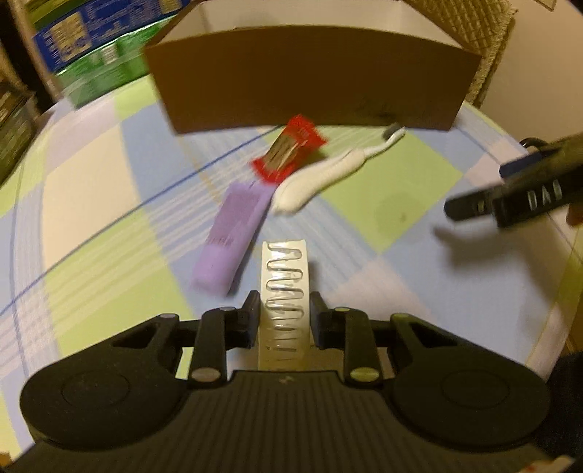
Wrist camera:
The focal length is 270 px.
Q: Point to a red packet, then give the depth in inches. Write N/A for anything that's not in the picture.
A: (290,147), 8.9 in
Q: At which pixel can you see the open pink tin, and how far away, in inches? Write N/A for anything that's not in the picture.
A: N/A
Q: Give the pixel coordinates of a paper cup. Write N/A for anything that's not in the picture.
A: N/A
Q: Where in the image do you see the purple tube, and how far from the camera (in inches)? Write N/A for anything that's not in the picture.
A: (233,237), 7.6 in
